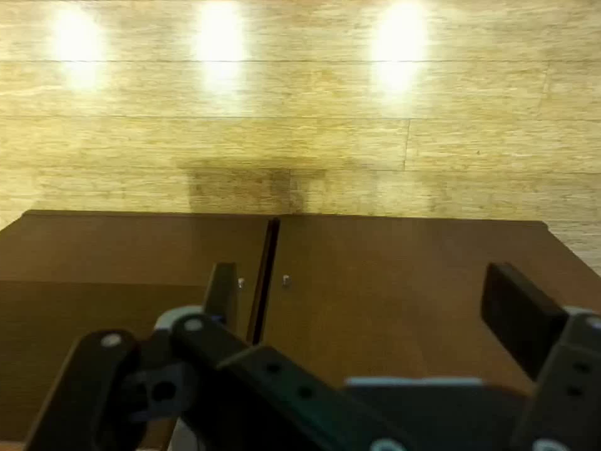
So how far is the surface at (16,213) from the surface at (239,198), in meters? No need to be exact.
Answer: Around 0.66 m.
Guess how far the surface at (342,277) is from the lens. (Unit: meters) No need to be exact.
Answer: Around 0.98 m.
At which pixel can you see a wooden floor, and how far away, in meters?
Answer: (121,137), 1.20 m
